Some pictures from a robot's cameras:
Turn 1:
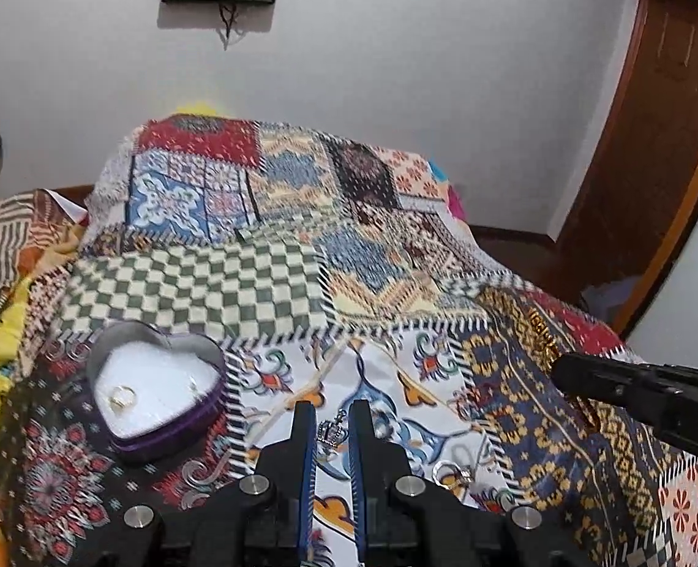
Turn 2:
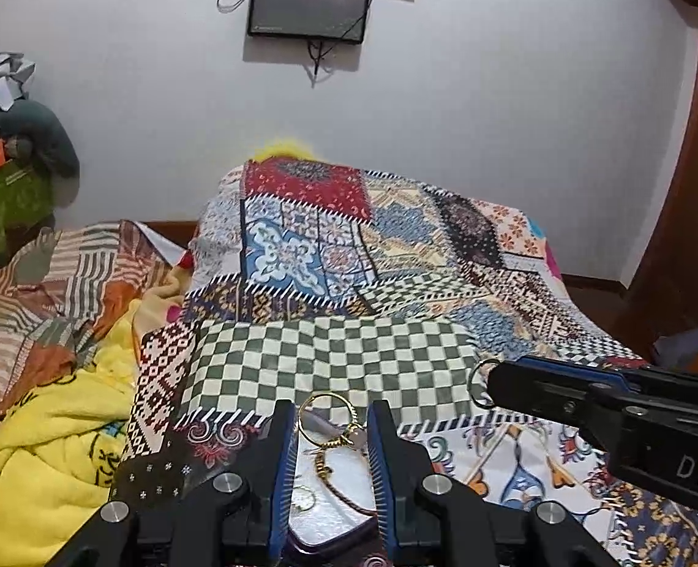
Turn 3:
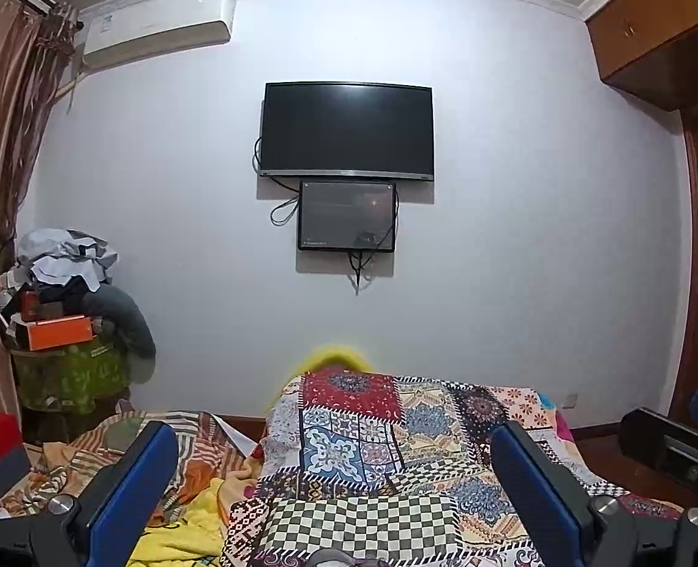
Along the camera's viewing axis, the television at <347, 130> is 1.494 metres out.
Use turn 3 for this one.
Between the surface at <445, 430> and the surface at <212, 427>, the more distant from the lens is the surface at <212, 427>.
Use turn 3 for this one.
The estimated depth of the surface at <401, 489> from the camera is 0.586 metres.
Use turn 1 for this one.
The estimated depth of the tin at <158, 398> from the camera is 0.212 metres.
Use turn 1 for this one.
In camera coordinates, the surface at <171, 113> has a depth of 1.214 metres.
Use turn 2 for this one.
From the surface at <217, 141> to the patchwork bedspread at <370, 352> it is 1.245 metres.
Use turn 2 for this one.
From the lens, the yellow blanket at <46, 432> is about 0.239 metres away.
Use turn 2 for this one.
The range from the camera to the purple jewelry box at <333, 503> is 0.199 metres.
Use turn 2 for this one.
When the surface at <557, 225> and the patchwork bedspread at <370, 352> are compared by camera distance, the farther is the surface at <557, 225>.
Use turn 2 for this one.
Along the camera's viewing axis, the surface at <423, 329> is 0.347 metres out.
